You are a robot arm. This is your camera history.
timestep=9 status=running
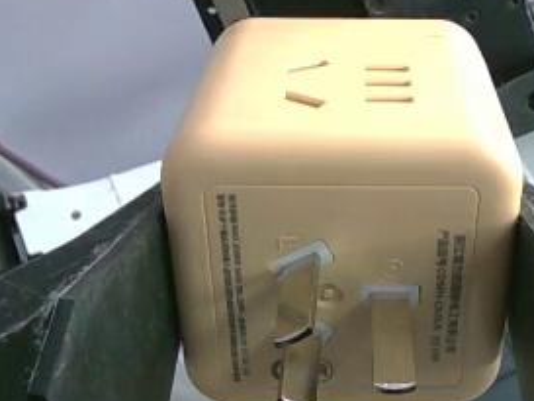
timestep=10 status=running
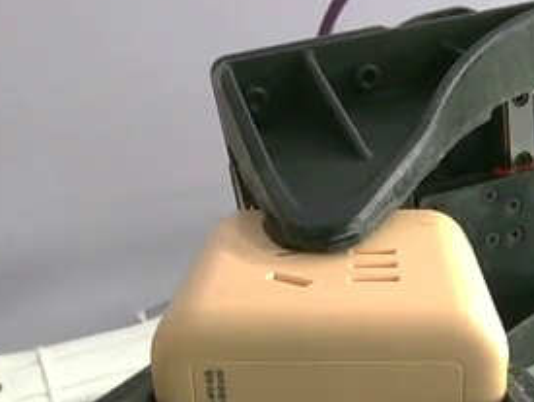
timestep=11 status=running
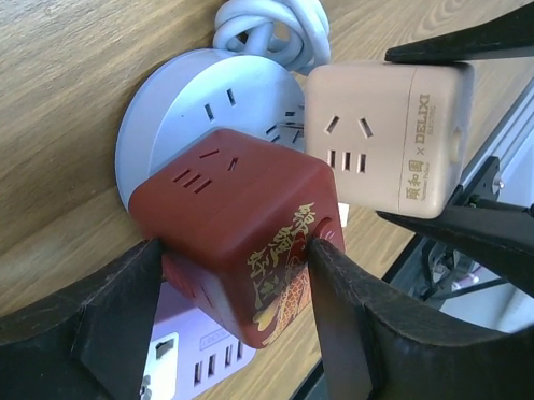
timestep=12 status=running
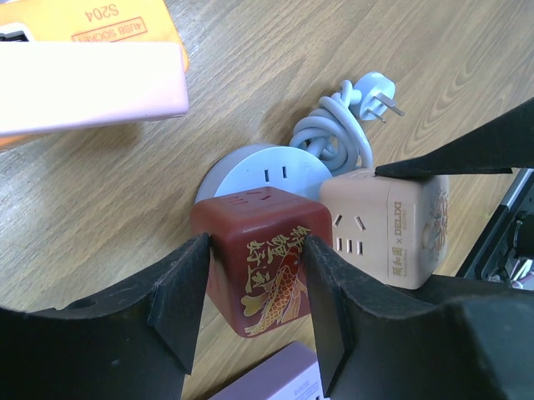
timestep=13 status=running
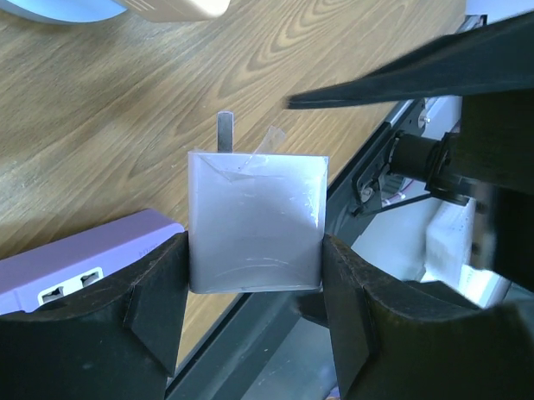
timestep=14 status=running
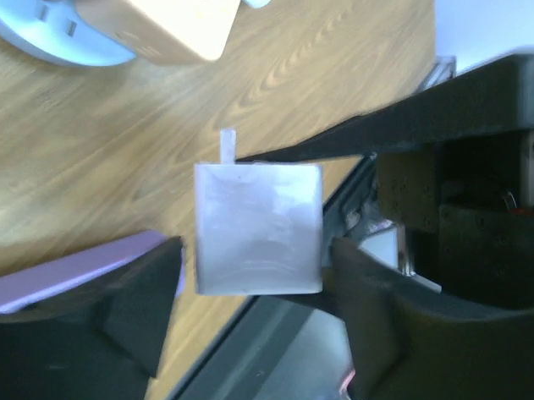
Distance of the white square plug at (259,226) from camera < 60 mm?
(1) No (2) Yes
1
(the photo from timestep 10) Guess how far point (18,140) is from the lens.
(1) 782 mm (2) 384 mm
1
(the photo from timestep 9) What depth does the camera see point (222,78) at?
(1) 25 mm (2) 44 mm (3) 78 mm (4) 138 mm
4
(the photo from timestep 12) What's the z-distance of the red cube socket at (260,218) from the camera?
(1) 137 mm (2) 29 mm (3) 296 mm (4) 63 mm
1
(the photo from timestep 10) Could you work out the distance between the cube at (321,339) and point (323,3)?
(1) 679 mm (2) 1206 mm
1
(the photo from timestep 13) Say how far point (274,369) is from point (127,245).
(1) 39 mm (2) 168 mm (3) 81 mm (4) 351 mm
4
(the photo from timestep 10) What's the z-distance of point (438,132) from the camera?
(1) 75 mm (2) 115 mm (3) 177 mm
3
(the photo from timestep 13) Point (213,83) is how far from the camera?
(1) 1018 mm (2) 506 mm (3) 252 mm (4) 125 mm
3
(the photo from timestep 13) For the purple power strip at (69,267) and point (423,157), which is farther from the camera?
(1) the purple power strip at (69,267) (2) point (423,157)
2
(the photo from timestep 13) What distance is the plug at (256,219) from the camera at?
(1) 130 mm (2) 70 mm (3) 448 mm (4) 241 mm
1
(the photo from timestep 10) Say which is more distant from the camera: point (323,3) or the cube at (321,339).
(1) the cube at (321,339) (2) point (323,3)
2
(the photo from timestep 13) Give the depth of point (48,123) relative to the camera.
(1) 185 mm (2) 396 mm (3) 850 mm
1
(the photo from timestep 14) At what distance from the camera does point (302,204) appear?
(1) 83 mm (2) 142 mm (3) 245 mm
2
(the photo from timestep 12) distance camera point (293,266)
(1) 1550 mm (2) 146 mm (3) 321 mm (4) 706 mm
2
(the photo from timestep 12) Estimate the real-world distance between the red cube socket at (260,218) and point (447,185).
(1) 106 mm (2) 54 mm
1
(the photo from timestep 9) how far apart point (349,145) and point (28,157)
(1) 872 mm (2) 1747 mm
1
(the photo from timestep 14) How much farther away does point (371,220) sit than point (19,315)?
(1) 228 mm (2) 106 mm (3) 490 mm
3
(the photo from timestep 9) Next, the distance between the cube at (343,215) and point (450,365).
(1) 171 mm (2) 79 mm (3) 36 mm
3
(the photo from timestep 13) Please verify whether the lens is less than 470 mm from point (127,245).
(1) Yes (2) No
1
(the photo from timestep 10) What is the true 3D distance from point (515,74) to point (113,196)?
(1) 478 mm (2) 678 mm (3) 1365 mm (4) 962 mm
2
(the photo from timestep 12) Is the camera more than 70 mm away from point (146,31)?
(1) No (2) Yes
2
